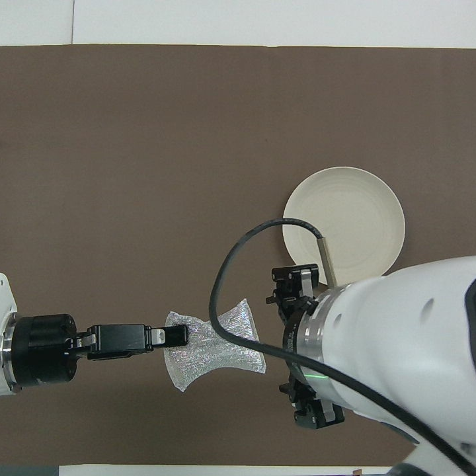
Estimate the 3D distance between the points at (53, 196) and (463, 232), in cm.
77.9
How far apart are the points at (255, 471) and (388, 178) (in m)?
0.596
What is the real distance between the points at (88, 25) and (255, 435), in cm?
85.7
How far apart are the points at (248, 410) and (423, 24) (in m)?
0.825
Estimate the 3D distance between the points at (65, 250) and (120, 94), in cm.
32.0
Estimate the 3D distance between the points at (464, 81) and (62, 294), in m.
0.873
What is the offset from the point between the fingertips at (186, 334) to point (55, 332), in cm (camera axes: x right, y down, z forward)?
-12.9, -1.2, -4.9
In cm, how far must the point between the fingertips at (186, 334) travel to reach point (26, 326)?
16.7
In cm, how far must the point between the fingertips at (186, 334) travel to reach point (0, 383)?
19.1
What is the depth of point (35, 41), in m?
0.909
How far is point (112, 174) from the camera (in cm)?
87.8
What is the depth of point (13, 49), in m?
0.904
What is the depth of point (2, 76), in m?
0.894
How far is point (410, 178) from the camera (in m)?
0.876
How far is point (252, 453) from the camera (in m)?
0.814
